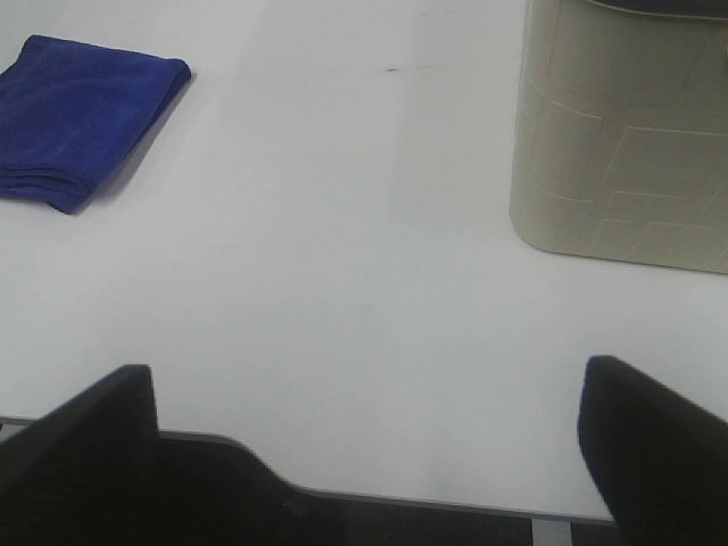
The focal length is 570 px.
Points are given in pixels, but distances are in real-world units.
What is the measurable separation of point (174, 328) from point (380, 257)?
144 millimetres

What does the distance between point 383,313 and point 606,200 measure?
149mm

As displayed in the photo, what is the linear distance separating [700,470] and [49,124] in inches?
20.28

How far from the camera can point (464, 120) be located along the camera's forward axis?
0.462 m

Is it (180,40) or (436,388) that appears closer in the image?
(436,388)

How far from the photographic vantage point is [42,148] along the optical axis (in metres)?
0.454

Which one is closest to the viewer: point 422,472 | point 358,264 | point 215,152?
point 422,472

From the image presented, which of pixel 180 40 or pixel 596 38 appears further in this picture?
pixel 180 40

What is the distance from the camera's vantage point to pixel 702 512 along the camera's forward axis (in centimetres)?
8.3

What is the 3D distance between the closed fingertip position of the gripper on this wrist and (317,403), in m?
0.228

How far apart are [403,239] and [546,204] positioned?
0.353 ft

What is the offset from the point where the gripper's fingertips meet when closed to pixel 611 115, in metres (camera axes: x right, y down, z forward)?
(0.110, -0.093, 0.134)

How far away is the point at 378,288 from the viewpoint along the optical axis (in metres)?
0.380

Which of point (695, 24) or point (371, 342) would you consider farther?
point (371, 342)

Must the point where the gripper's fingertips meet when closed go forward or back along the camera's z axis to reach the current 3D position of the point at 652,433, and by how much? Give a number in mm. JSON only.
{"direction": "back", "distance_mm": 25}

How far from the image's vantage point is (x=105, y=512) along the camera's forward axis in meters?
0.098

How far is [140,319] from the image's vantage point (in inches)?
14.89

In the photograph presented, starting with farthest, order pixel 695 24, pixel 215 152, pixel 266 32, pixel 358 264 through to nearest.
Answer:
1. pixel 266 32
2. pixel 215 152
3. pixel 358 264
4. pixel 695 24

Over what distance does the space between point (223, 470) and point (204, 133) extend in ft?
0.890

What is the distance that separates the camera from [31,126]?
1.549ft

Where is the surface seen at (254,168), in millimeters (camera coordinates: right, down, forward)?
(-86, -66, 446)

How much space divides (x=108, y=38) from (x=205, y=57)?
0.105 metres

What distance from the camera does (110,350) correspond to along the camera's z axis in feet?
1.202

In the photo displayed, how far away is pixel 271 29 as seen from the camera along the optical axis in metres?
0.540

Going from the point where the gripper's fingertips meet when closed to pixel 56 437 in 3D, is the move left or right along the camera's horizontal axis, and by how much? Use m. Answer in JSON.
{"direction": "left", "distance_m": 0.047}

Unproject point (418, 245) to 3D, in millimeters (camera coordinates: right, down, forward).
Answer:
(38, -6, 397)

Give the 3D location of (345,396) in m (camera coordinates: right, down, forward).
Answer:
(-0.011, 0.085, 0.340)
